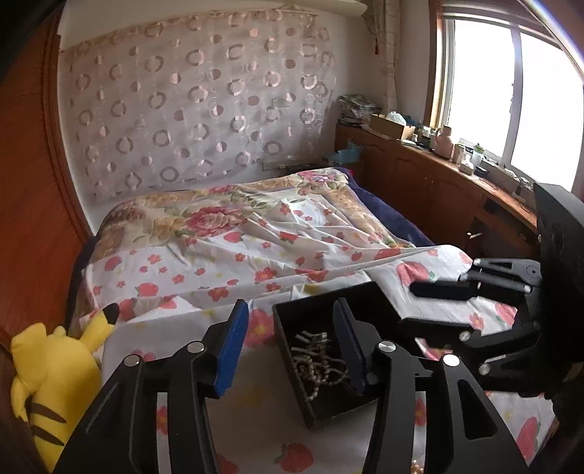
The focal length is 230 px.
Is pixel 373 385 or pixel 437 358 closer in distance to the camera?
pixel 373 385

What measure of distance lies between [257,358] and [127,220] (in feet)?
3.31

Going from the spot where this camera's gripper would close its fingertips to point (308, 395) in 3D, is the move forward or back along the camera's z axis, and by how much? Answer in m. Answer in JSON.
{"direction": "forward", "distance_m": 0.069}

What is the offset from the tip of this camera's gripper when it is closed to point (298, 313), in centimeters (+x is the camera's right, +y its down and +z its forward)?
(0.8, 3.7, 11.1)

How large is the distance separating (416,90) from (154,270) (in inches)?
89.57

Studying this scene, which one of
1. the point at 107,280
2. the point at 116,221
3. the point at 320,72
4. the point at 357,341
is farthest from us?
the point at 320,72

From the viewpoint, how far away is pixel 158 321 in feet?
0.85

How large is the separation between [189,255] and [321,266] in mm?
472

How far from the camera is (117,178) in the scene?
139.4cm

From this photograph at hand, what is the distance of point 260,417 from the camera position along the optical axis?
18.2 cm

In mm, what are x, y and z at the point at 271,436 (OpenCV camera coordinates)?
(-20, 188, 165)

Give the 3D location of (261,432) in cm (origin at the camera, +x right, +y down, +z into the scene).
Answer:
(-3.0, 18.6, 16.8)

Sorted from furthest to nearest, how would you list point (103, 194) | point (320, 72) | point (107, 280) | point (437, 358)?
point (320, 72), point (103, 194), point (107, 280), point (437, 358)

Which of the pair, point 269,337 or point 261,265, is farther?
point 261,265

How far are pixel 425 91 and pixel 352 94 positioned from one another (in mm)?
747

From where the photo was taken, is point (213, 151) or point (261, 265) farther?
point (213, 151)

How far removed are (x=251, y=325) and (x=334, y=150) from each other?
2.20m

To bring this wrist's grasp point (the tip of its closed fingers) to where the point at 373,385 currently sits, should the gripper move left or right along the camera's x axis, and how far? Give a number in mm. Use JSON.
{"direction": "right", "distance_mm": 29}

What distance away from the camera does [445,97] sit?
4.156ft

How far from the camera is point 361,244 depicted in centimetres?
78.2

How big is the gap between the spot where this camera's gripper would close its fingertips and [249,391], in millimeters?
148

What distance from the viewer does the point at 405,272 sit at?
0.35 metres

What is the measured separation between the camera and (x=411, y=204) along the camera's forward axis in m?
1.46

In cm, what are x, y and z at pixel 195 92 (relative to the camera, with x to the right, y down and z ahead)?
(-74.2, -120.1, 130.1)

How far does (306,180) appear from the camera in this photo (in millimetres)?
1258

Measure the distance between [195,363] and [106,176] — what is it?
2069 millimetres

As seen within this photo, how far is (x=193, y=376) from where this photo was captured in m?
0.06
